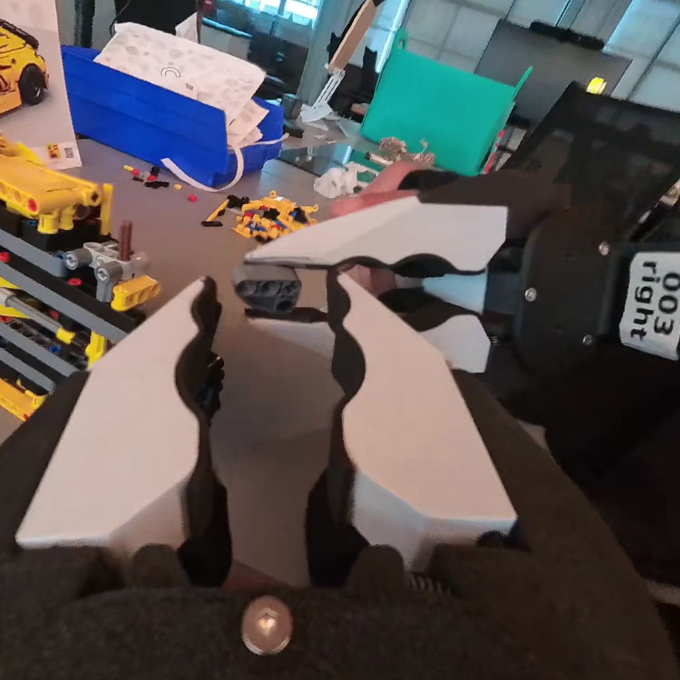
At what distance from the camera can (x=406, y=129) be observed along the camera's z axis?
1376 millimetres

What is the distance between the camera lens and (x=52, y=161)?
1.458 feet

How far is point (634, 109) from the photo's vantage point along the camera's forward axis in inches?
46.57

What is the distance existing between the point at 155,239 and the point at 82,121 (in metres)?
0.322

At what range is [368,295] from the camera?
121 millimetres

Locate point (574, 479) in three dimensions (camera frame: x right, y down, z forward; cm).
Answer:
(15.3, 9.3, 33.0)

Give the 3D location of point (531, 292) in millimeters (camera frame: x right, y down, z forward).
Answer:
(74, -20, 189)

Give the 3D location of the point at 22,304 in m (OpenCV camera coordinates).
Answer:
(-0.146, -0.016, 0.179)

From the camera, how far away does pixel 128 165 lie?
53.8 cm

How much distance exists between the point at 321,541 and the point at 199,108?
1.683 ft

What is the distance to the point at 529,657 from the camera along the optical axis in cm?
5.3

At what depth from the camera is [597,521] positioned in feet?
0.238

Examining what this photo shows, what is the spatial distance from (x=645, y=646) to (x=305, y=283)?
1.328 feet

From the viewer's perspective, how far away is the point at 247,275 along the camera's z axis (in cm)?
13.6

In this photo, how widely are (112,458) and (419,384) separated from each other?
60mm

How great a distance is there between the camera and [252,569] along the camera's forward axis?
19.5cm
